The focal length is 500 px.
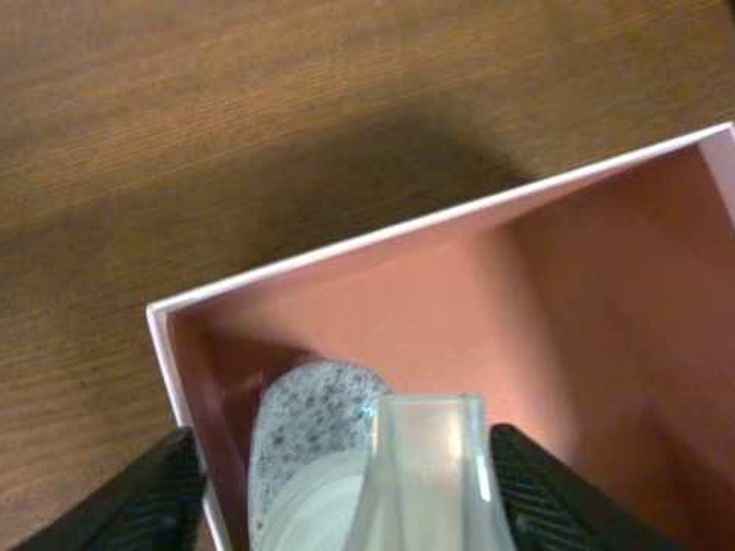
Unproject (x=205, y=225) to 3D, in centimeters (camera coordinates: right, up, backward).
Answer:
(-7.4, 2.3, -22.5)

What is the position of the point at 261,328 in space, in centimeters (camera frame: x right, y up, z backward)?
(-4.8, -2.4, -22.2)

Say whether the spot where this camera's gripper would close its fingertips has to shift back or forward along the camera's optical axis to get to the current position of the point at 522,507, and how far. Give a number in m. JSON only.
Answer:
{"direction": "back", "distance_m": 0.018}

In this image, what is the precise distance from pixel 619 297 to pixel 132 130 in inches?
9.41

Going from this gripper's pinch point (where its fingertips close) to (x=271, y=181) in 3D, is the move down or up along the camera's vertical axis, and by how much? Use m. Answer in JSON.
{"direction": "up", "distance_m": 0.078}

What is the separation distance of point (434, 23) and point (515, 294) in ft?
0.481

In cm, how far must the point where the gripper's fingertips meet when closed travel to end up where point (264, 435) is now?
3.6

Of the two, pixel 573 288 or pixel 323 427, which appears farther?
pixel 573 288

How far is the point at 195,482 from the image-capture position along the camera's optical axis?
0.299 ft

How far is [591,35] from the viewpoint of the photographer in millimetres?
277

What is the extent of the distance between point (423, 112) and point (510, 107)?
0.156 ft

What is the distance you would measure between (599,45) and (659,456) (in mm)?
218

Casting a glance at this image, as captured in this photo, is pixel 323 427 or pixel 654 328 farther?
pixel 654 328

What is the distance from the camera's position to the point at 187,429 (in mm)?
91

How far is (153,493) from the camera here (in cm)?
7.2

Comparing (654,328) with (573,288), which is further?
(573,288)

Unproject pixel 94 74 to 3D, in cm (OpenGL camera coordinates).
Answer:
(-12.8, 9.4, -22.7)

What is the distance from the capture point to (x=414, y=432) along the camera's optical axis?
75mm

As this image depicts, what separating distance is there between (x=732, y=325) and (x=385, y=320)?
0.134 metres

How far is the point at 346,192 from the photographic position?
0.238 m

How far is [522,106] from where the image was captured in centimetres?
26.2

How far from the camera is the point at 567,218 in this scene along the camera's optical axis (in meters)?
0.241

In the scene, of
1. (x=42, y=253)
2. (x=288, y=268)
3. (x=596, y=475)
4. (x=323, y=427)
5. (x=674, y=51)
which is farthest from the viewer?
(x=674, y=51)

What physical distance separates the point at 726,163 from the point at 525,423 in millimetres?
135

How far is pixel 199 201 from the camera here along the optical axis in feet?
0.742

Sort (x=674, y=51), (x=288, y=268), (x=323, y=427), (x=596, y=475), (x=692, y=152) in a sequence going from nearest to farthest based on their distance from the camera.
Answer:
(x=323, y=427), (x=288, y=268), (x=692, y=152), (x=596, y=475), (x=674, y=51)

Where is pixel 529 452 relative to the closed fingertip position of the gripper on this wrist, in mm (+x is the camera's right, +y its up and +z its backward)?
(30, 6, 15)
